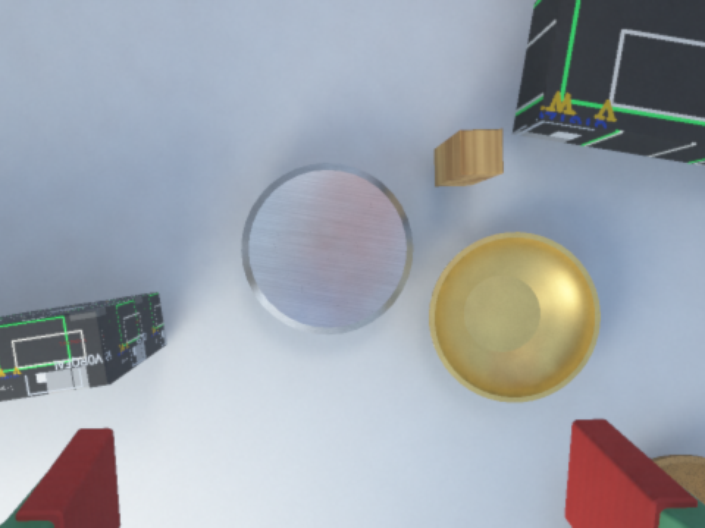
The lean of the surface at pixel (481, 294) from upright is 89°.
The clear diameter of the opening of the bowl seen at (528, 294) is 82 mm.
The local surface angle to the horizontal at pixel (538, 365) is 36°.
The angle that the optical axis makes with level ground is 85°.
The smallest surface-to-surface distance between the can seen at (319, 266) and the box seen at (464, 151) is 26 mm.
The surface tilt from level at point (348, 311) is 0°.
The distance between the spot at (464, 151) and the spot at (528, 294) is 99 mm.
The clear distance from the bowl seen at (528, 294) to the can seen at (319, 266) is 16 mm.
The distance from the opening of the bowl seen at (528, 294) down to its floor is 20 mm.
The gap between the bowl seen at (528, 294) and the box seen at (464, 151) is 28 mm.
